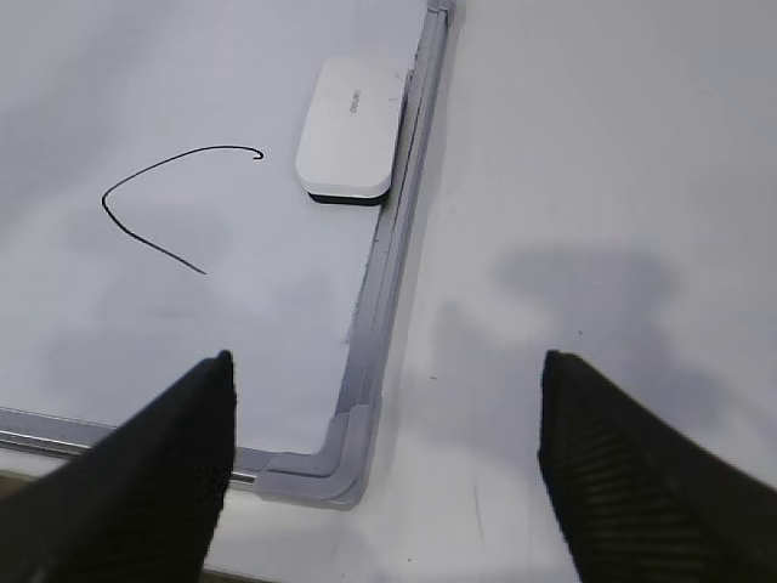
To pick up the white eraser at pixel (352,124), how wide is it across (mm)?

Roughly 61 mm

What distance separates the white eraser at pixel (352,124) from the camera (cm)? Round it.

Roughly 39 cm

